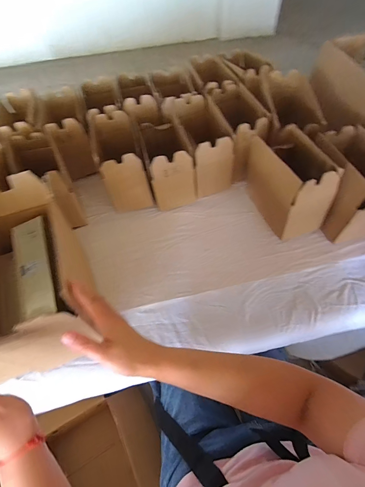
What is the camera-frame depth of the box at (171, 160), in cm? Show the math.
Opposite edges: (163, 123), (180, 206)
Real size parallel to the image plane ≈ 21.3 cm
Size in pixels = √((180 - 163)² + (206 - 123)²) = 85 px
Focal length ≈ 260 px
Depth = focal length · real size / size in pixels = 260 · 21.3 / 85 = 65.2 cm
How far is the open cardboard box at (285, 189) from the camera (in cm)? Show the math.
Opposite edges: (288, 129), (287, 239)
Real size parallel to the image plane ≈ 25.1 cm
Size in pixels = √((288 - 287)² + (239 - 129)²) = 110 px
Depth = focal length · real size / size in pixels = 260 · 25.1 / 110 = 59.3 cm
